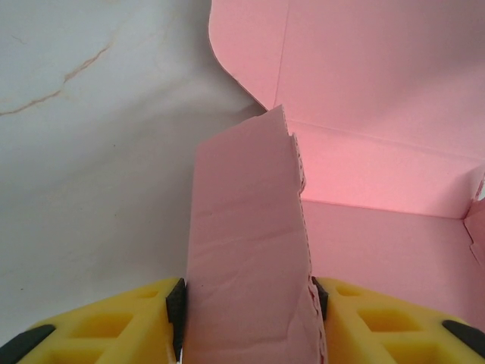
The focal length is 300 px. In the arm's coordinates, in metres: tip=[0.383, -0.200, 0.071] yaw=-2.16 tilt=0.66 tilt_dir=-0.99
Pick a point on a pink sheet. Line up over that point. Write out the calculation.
Pink sheet: at (255, 312)
Where the gripper would land: (247, 292)
Gap right in the image ≈ -0.003 m
Gap up in the image ≈ -0.002 m
Image right, in the arm's axes = (cos(yaw), sin(yaw)) = (cos(-2.16), sin(-2.16)) = (-0.556, -0.831)
Image up, in the arm's axes = (-sin(yaw), cos(yaw)) = (0.831, -0.556)
Move = gap right * image right + gap up * image up = -0.003 * (-0.556, -0.831) + (-0.002) * (0.831, -0.556) = (0.000, 0.004) m
Target = tip + move = (0.383, -0.200) + (0.000, 0.004) = (0.383, -0.196) m
Distance to move = sqrt(0.000^2 + 0.004^2) = 0.004 m
Lined up already (within 0.02 m)? 0.004 < 0.02, so yes
